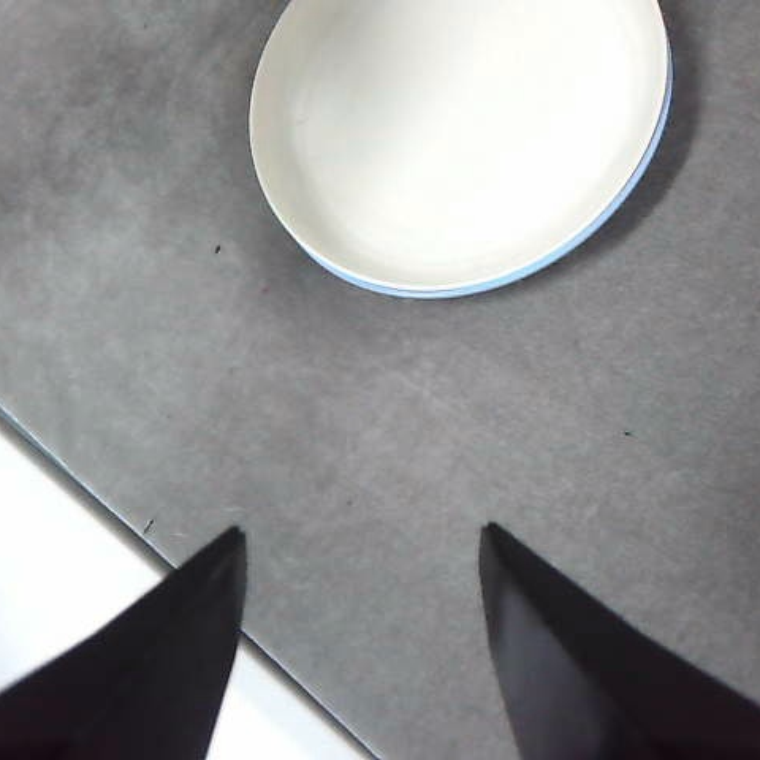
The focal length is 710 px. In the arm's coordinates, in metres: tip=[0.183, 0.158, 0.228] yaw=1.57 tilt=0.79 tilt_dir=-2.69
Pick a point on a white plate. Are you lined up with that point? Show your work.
White plate: at (444, 143)
Spot straight below the gripper: (550, 592)
Error right in the image: about -0.035 m
Error up in the image: about 0.221 m
Image right, in the arm's axes = (cos(yaw), sin(yaw)) = (cos(1.57), sin(1.57)) = (0.001, 1.000)
Image up, in the arm's axes = (-sin(yaw), cos(yaw)) = (-1.000, 0.001)
Move = error right * image right + error up * image up = -0.035 * (0.001, 1.000) + 0.221 * (-1.000, 0.001) = (-0.221, -0.035) m
Target = tip + move = (0.183, 0.158) + (-0.221, -0.035) = (-0.038, 0.123) m
Length of the move = sqrt((-0.221)^2 + (-0.035)^2) = 0.224 m
Lined up (within 0.02 m)? 0.224 >= 0.02, so no
